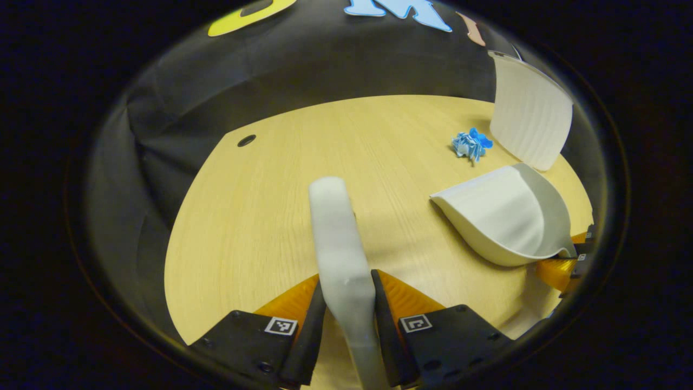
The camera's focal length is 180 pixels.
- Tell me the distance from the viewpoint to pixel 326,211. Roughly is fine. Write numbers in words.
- fourteen centimetres
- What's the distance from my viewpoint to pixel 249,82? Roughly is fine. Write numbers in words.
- thirty-three centimetres
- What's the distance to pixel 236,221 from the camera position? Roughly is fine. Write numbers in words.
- twenty-three centimetres
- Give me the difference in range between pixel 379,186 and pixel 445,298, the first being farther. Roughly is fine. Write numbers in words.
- eleven centimetres
